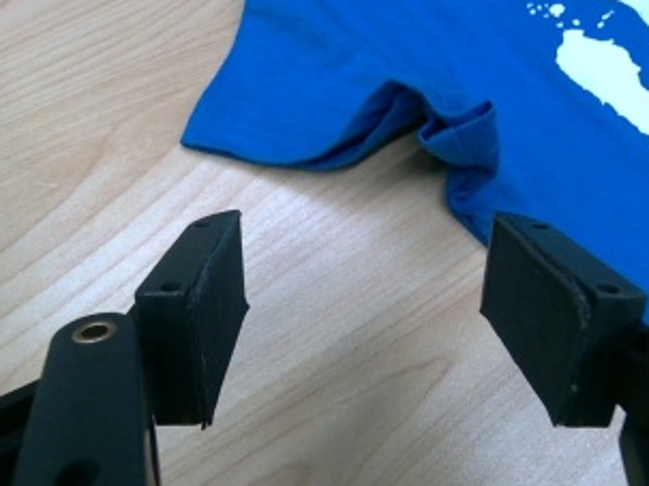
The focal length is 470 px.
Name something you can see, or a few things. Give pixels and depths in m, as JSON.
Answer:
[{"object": "T-shirt", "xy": [624, 116], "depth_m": 0.168}]

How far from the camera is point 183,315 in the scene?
0.237ft

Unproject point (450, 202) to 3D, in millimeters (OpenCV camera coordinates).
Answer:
(41, -13, 151)

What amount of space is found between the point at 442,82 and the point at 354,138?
0.053 metres

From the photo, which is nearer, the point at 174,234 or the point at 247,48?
the point at 174,234

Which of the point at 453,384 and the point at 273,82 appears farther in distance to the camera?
the point at 273,82

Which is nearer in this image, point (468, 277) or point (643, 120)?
point (468, 277)

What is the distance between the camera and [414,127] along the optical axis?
165 millimetres

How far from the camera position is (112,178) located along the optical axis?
0.160 m

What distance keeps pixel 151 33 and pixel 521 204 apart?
0.529 feet

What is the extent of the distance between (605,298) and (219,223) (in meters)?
0.072

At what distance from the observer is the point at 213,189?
0.518 feet

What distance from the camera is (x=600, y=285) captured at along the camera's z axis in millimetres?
73

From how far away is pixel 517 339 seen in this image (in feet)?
0.304

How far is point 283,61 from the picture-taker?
18.2 cm

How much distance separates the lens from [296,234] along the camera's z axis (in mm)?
150

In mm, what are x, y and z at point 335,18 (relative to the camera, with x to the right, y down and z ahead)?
(4, -94, 194)

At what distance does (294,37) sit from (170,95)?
5.5 cm
